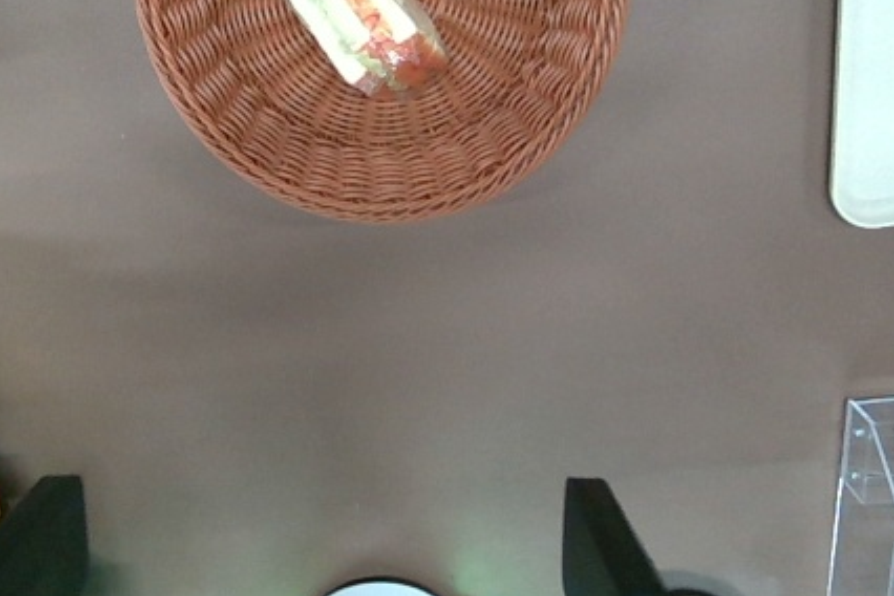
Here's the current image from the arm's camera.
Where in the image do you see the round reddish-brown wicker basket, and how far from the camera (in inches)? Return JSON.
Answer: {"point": [513, 72], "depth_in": 21.1}
